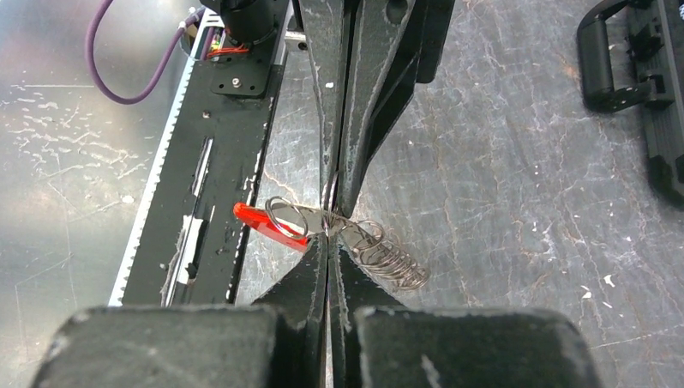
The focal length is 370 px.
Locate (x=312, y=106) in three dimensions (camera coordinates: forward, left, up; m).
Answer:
(0.437, 0.035, 0.102)

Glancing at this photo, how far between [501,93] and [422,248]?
20.0 centimetres

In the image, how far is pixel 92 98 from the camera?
471 mm

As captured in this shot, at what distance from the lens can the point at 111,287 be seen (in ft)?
1.252

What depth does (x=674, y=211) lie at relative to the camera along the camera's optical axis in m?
0.359

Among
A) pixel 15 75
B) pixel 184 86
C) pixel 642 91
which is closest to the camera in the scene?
pixel 642 91

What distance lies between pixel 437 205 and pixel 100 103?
43.6 centimetres

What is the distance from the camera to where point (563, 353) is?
0.031m

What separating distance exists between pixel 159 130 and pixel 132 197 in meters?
0.087

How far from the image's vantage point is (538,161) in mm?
389

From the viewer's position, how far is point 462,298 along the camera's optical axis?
1.147ft

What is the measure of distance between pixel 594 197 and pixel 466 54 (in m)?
0.210

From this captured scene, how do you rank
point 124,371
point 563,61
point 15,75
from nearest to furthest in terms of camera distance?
point 124,371
point 563,61
point 15,75

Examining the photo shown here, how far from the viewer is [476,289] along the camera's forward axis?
0.351 m

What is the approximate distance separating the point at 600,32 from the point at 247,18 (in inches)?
15.35

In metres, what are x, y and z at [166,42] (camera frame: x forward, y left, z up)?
(0.494, 0.237, 0.204)

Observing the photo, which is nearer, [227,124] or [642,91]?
[642,91]

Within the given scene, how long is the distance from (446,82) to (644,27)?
0.628 feet

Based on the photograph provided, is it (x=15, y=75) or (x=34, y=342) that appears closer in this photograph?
(x=34, y=342)

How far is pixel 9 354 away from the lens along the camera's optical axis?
1.204 ft

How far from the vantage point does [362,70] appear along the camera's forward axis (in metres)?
0.134

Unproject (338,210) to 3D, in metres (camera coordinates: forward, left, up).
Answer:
(0.153, 0.002, -0.007)
